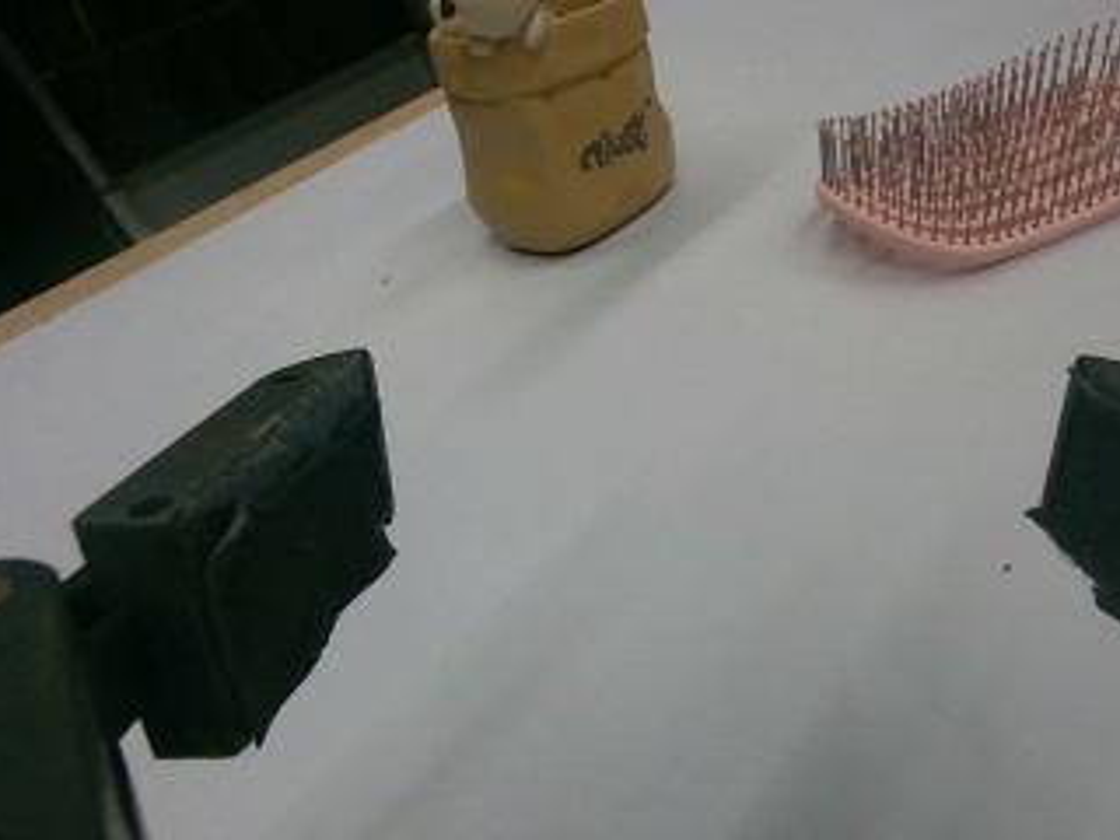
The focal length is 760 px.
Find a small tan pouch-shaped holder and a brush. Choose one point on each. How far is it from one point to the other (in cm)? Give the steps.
Small tan pouch-shaped holder: pixel (554, 106), depth ≈ 25.5 cm
Brush: pixel (971, 173), depth ≈ 24.4 cm
Offset in the image plane ≈ 13.8 cm
Depth offset = 25.5 − 24.4 = 1.1 cm
Distance = √(offset in the image plane² + depth offset²) = √(13.8² + 1.1²) = 13.8 cm
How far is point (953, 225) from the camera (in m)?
0.236
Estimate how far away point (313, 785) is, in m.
0.153
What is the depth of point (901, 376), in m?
0.206
